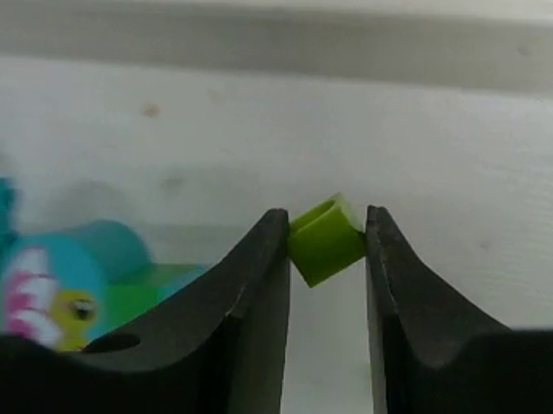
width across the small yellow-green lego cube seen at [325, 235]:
1.7 centimetres
